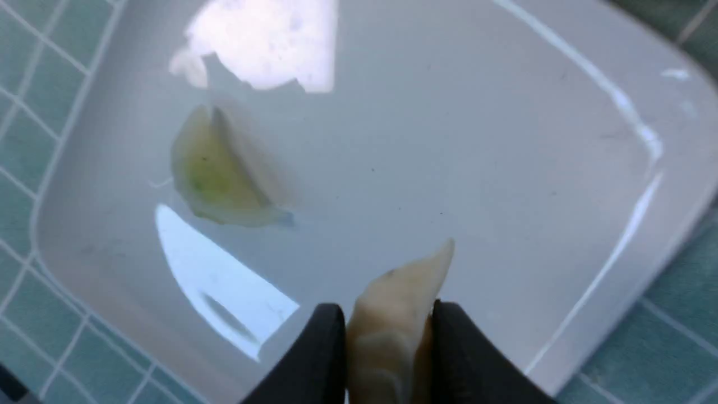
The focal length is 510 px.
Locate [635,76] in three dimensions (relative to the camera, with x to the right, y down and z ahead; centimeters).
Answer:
(9.0, -4.6, 17.4)

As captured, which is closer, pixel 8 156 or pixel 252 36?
pixel 252 36

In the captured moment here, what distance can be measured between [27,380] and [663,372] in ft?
1.114

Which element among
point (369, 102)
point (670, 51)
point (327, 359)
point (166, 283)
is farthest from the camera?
point (166, 283)

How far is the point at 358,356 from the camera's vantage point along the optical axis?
0.104 metres

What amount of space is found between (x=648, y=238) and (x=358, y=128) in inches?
4.65

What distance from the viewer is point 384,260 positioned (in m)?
0.221

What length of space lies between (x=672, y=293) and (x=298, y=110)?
16.6 centimetres

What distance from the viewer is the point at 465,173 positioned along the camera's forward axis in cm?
20.5

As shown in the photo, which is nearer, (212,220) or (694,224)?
(694,224)

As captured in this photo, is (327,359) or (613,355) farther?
(613,355)

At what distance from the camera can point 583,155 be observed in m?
0.189

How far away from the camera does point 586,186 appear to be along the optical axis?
191mm

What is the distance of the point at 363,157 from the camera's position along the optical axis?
217 millimetres

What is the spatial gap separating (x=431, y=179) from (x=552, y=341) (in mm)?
80

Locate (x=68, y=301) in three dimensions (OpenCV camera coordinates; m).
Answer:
(-0.168, 0.050, 0.286)

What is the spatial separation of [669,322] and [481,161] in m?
0.093

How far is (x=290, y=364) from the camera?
8.8 centimetres

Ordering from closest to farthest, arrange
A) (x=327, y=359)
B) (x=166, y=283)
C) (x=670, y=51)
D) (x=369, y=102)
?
(x=327, y=359), (x=670, y=51), (x=369, y=102), (x=166, y=283)

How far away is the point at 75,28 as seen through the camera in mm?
262

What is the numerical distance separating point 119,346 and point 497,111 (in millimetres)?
233

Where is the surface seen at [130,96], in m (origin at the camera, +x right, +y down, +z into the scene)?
(-0.112, -0.054, 0.241)

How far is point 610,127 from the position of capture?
0.604ft
